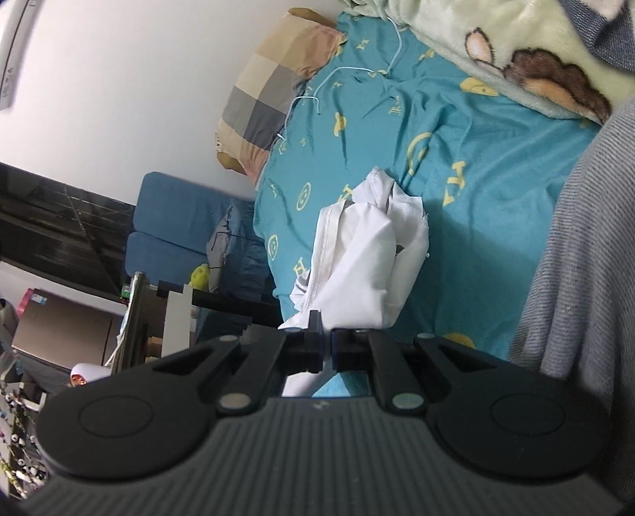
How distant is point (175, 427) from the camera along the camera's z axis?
4.4 centimetres

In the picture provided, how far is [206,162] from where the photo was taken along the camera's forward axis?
4.737 feet

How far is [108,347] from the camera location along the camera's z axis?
5.206 ft

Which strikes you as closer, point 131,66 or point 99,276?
point 131,66

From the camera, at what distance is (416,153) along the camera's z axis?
39.6 centimetres

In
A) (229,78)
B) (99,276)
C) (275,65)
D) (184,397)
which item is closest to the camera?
(184,397)

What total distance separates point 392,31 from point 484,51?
50.1 centimetres

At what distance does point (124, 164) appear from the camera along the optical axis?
4.279 ft

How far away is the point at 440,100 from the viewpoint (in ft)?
1.272

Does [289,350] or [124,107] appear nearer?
[289,350]

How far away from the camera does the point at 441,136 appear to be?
379 mm

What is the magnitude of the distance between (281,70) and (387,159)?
0.819 meters

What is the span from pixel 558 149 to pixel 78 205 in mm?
2139

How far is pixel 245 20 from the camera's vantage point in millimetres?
1064

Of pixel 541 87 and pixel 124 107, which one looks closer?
pixel 541 87

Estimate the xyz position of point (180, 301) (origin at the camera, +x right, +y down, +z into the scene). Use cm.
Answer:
(-49.3, 19.0, 93.4)

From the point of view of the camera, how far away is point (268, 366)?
72 mm

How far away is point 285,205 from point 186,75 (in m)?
0.966

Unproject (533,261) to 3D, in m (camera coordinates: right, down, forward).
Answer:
(0.193, 0.014, 0.220)

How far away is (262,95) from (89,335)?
6.411ft

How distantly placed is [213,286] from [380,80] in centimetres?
110.9

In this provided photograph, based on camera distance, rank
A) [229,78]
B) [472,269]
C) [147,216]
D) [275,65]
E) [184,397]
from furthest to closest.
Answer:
[147,216], [229,78], [275,65], [472,269], [184,397]

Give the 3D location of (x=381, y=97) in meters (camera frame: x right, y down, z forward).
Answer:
(0.124, -0.309, 0.551)
